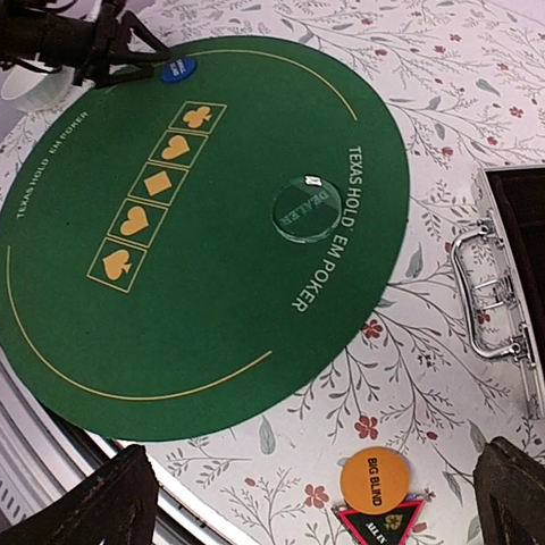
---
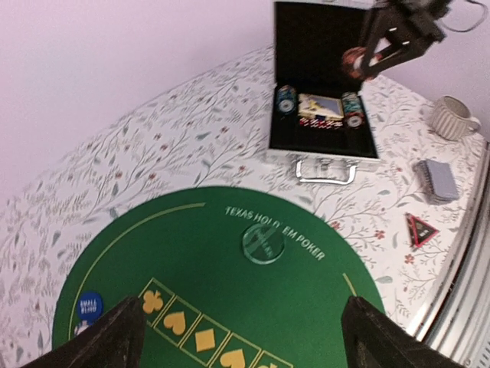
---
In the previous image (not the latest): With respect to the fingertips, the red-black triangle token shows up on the right side of the frame.
